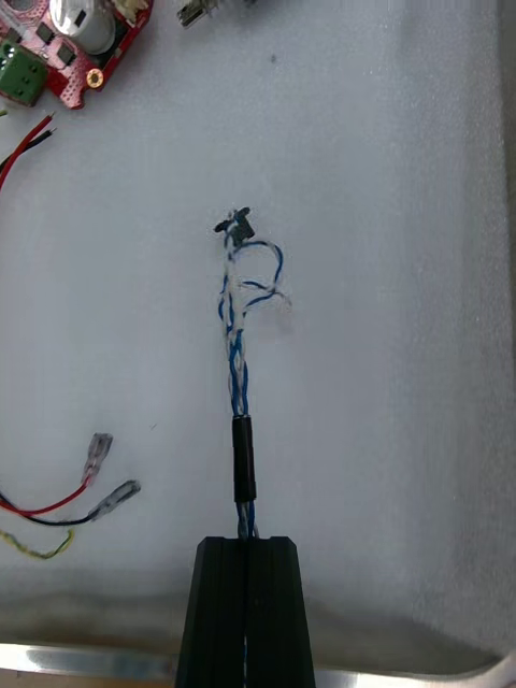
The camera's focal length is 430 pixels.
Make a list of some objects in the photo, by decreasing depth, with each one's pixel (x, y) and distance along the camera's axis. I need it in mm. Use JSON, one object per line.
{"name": "yellow green wire", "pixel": [55, 553], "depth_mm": 176}
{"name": "black wire", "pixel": [88, 518], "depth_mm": 173}
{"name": "red wire", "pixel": [83, 487], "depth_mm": 172}
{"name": "metal connector", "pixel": [125, 491], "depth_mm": 171}
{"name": "metal connector", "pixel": [100, 444], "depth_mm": 170}
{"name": "red wire", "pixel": [19, 149], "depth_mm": 163}
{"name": "black wire", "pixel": [45, 134], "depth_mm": 162}
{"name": "red circuit board", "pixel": [69, 84], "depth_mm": 154}

